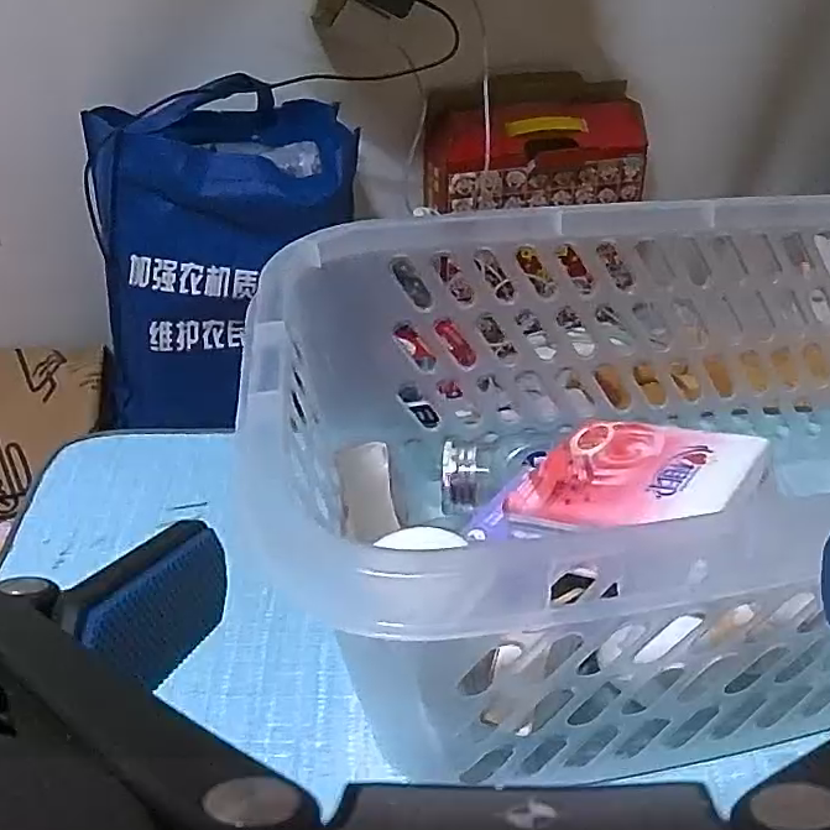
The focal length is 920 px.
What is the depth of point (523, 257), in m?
0.356
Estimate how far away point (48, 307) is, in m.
0.911
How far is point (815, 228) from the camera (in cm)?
38.0
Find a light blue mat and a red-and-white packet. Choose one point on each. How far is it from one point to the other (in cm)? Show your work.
Light blue mat: at (115, 495), depth ≈ 39.6 cm
Red-and-white packet: at (647, 476), depth ≈ 28.2 cm
Difference across the image ≈ 23.1 cm
Depth difference = 39.6 − 28.2 = 11.4 cm
Total distance = √(difference across the image² + depth difference²) = √(23.1² + 11.4²) = 25.8 cm
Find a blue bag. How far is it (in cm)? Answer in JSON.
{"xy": [214, 248], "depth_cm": 81.6}
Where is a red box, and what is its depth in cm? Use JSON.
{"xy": [536, 161], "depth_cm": 104.9}
